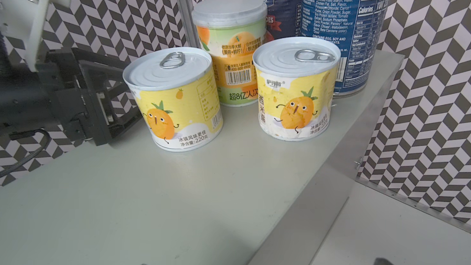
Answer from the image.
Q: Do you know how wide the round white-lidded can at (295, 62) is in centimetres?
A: That'd be about 6.4 centimetres.
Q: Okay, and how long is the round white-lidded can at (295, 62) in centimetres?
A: About 9.6 centimetres, I think.
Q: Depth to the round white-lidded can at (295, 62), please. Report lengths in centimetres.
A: 18.0 centimetres or so.
